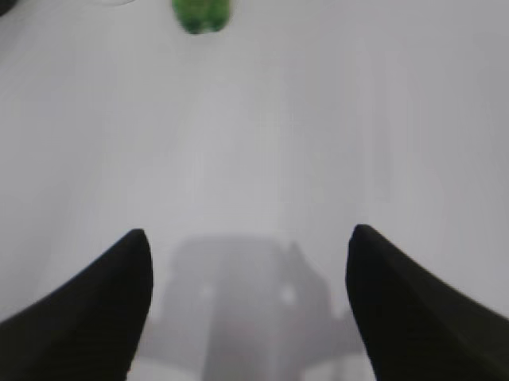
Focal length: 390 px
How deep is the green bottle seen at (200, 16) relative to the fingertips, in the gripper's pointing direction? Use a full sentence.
Along the gripper's pointing direction, the green bottle seen at (200, 16) lies ahead of the fingertips by 296 mm.

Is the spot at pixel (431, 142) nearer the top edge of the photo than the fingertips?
Yes.

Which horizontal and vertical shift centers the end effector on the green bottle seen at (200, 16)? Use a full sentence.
For the TCP to aim directly at the green bottle seen at (200, 16), the required in-plane correction is 42 mm left and 58 mm up.

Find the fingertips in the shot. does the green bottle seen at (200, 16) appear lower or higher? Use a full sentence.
The green bottle seen at (200, 16) is higher in the shot.

